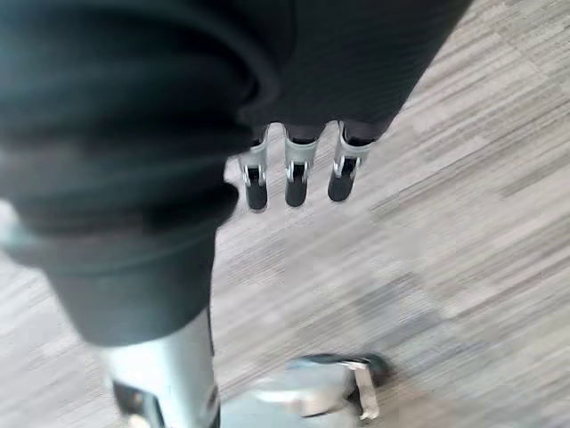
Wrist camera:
> What is the depth value of the spot at <479, 62>? A rough figure will do.
about 0.57 m
> Work out how far the spot at <538, 31> is from the camera's viewpoint. A rough figure will do.
about 0.56 m
> How far into the scene is the spot at <431, 52>, counting from the camera? A rough figure will do.
about 0.07 m
